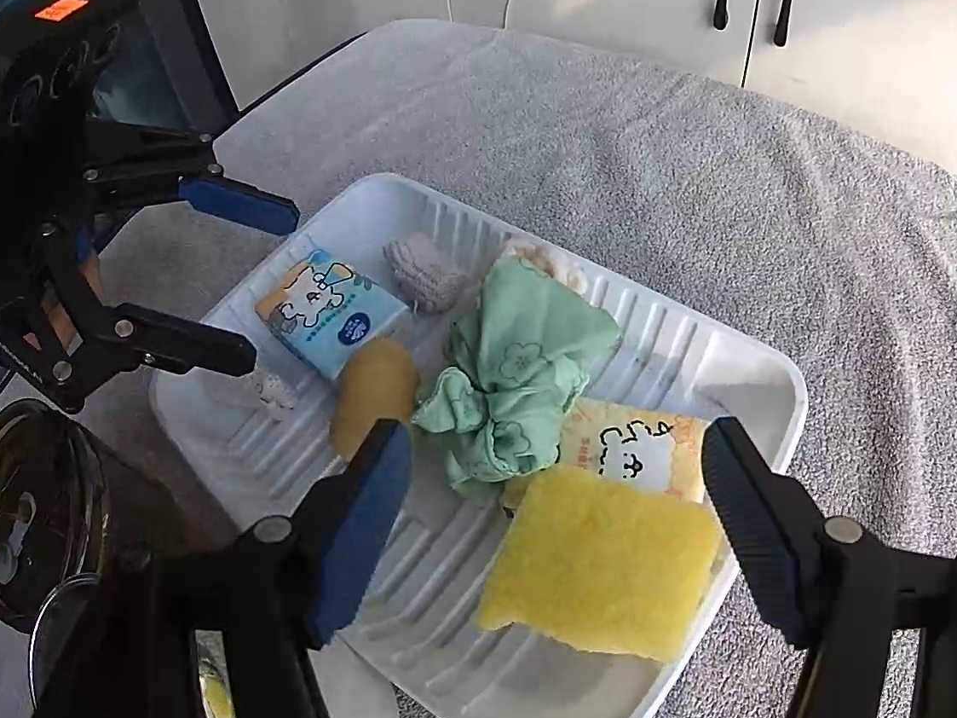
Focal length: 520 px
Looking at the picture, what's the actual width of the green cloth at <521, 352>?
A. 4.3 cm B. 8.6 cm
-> A
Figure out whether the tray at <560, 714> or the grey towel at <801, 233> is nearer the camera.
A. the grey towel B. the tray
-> B
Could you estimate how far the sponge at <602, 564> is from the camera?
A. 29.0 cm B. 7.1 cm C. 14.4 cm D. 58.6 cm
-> C
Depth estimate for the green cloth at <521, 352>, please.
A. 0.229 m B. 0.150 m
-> B
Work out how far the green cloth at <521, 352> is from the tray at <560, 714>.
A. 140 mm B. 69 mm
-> A
